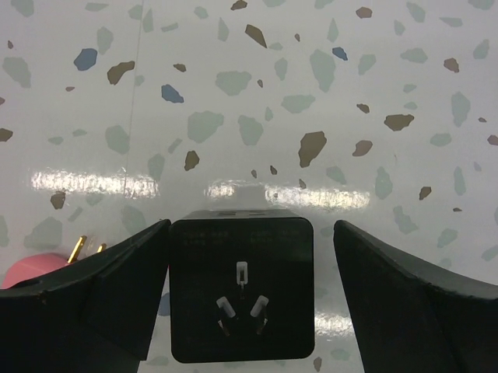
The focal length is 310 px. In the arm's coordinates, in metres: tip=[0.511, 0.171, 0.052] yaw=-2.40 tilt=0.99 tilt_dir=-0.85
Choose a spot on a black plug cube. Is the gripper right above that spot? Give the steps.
Black plug cube: pixel (241, 271)
Spot straight below the gripper: (252, 227)
Gap right in the image ≈ -0.005 m
Gap up in the image ≈ -0.017 m
Image right, in the arm's axes = (cos(yaw), sin(yaw)) = (cos(-2.40), sin(-2.40)) = (-0.737, -0.675)
Image up, in the arm's axes = (-sin(yaw), cos(yaw)) = (0.675, -0.737)
Move = gap right × image right + gap up × image up = -0.005 × (-0.737, -0.675) + (-0.017) × (0.675, -0.737) = (-0.008, 0.016) m
Goal = tip + move = (0.511, 0.171) + (-0.008, 0.016) = (0.503, 0.187) m
Distance to move = √((-0.008)² + 0.016²) = 0.018 m
Lined up (within 0.02 m)? 0.018 < 0.02, so yes
